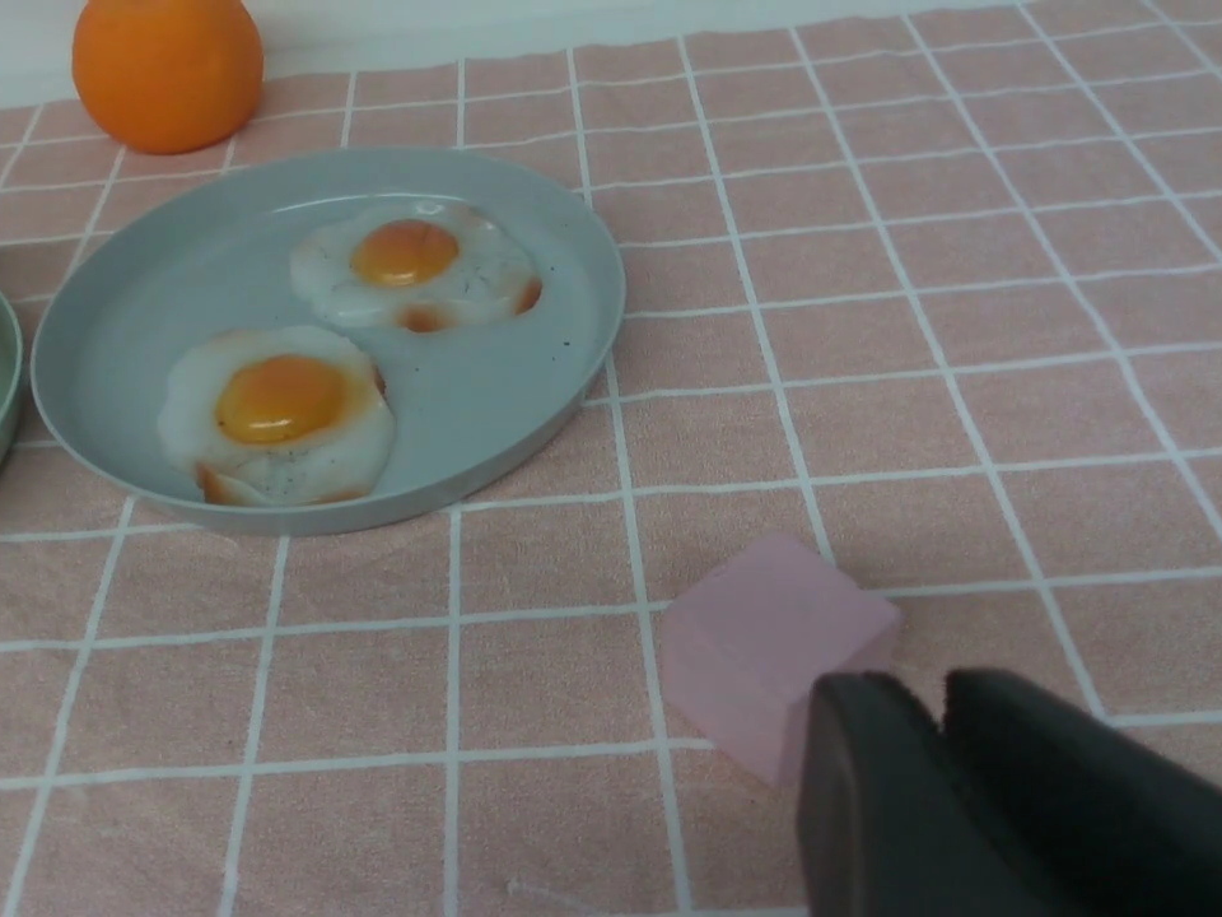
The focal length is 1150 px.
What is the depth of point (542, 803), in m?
0.254
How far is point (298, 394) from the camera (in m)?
0.343
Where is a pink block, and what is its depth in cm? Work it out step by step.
Location: (763, 638)
Edges: (702, 732), (834, 565)
Apparent size = √((834 − 702)² + (732 − 565)²) = 213 px
True size ≈ 4.7 cm
Distance = focal length × true size ÷ apparent size = 1150 × 4.7 ÷ 213 = 25.4 cm
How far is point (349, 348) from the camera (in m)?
0.362
